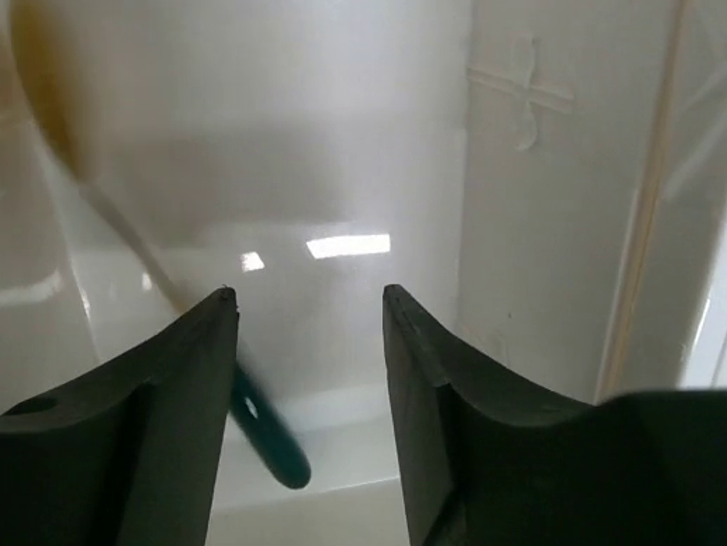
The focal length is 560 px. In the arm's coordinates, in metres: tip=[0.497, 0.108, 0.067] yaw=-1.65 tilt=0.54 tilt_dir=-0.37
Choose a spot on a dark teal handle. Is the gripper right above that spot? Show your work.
Dark teal handle: pixel (277, 448)
Where the gripper would land: (297, 258)
Gap right in the image ≈ -0.010 m
Gap up in the image ≈ -0.077 m
Image right, in the arm's axes = (cos(yaw), sin(yaw)) = (cos(-1.65), sin(-1.65)) = (-0.079, -0.997)
Image up, in the arm's axes = (-sin(yaw), cos(yaw)) = (0.997, -0.079)
Move = gap right × image right + gap up × image up = -0.010 × (-0.079, -0.997) + (-0.077) × (0.997, -0.079) = (-0.076, 0.016) m
Target = tip + move = (0.497, 0.108) + (-0.076, 0.016) = (0.421, 0.124) m
Distance to move = √((-0.076)² + 0.016²) = 0.078 m
Lined up (within 0.02 m)? 0.078 ≥ 0.02, so no
